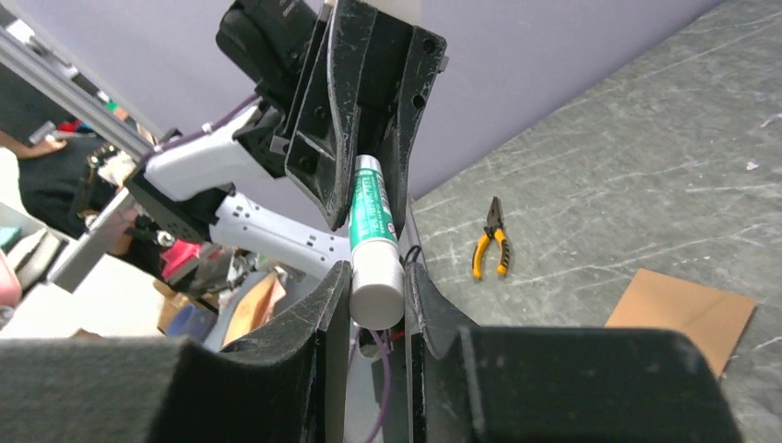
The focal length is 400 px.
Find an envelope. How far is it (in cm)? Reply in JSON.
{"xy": [663, 302], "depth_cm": 43.0}
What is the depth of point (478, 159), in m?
0.811
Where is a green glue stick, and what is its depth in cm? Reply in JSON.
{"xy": [378, 271], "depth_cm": 13.5}
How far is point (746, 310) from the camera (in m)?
0.381
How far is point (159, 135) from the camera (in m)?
0.747
